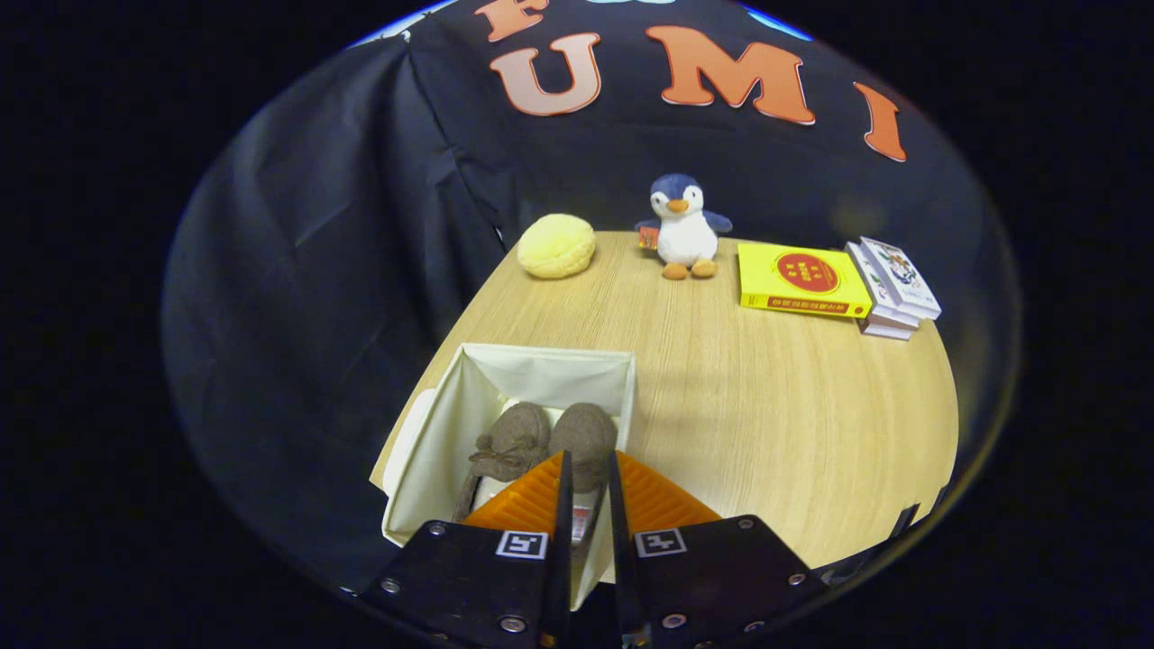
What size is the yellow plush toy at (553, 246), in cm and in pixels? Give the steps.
Physical size: about 15.8 cm
Opposite edges: (517, 246), (594, 246)
Apparent size = 594 - 517 = 77 px
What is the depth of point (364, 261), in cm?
64.1
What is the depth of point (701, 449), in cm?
33.8
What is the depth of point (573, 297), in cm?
57.8
